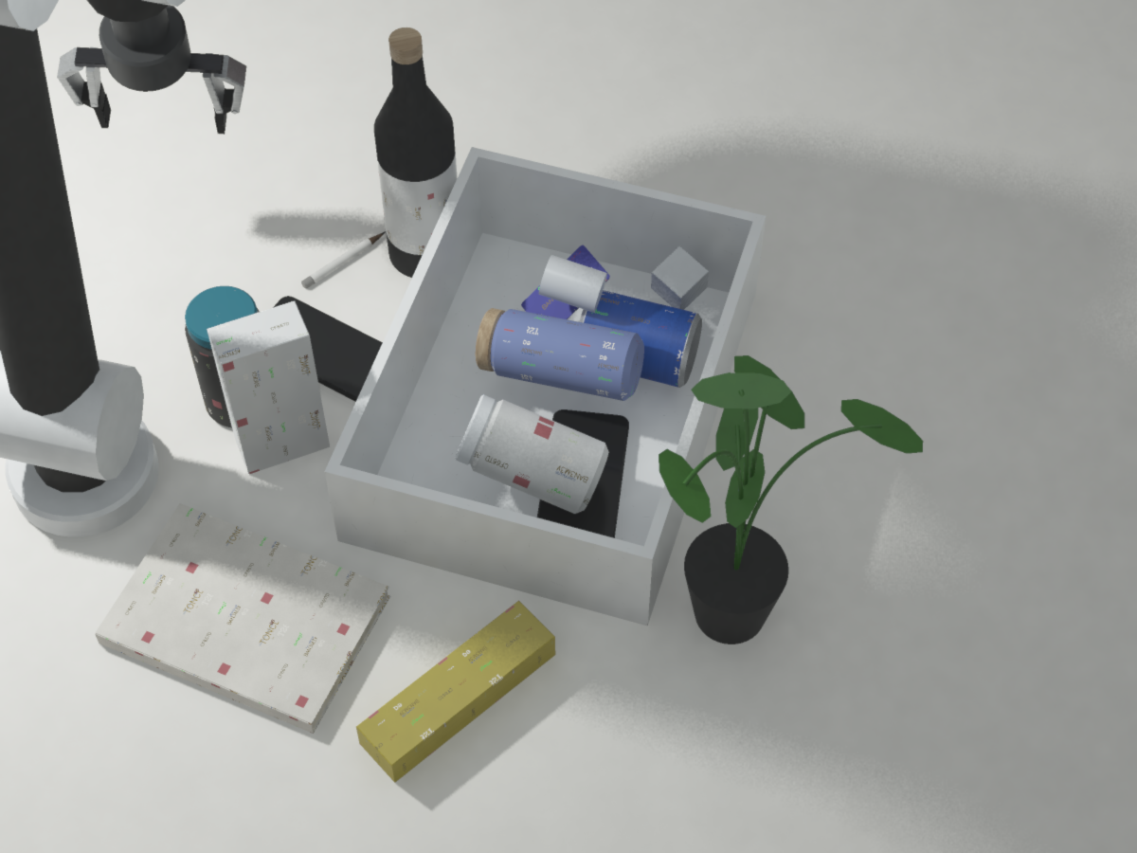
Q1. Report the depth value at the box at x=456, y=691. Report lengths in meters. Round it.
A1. From where the picture was taken, the box at x=456, y=691 is about 1.7 metres away.

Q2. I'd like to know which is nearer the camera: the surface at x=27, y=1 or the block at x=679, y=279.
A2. Between the surface at x=27, y=1 and the block at x=679, y=279, the one closer to the camera is the surface at x=27, y=1.

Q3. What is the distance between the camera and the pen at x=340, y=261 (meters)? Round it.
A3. The estimated depth of the pen at x=340, y=261 from the camera is 2.0 metres.

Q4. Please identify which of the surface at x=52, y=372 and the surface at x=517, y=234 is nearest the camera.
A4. Depth-wise, of the surface at x=52, y=372 and the surface at x=517, y=234, the nearer is the surface at x=52, y=372.

